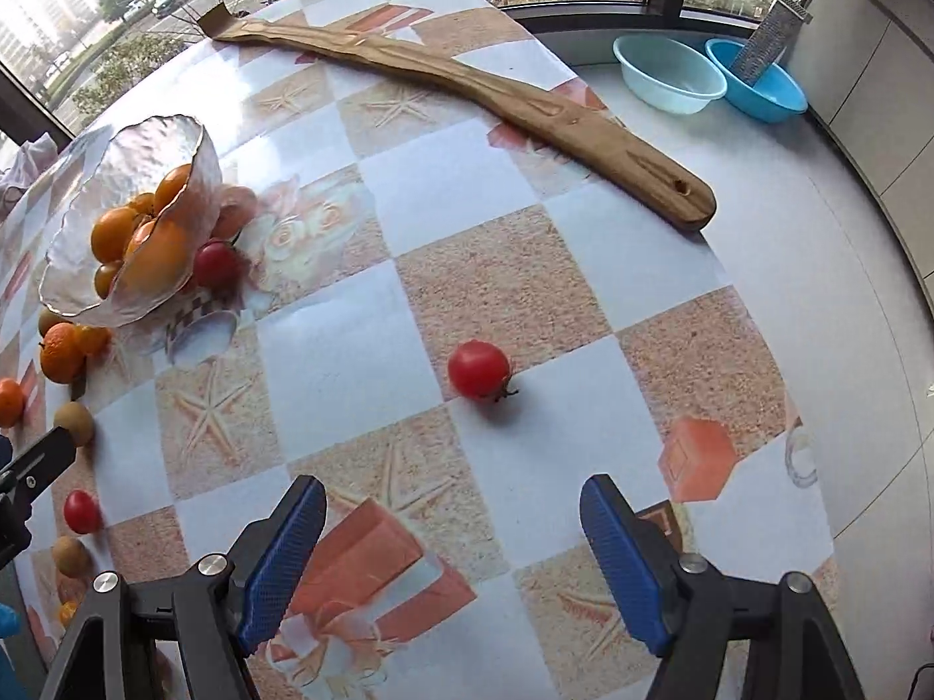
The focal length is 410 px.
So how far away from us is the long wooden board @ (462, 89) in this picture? Approximately 17.0 cm.
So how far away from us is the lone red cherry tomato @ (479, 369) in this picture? Close to 12.8 cm.
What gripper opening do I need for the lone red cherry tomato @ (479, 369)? Probably around 2.1 cm.
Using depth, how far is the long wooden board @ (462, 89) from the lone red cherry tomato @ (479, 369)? Approximately 15.0 cm.
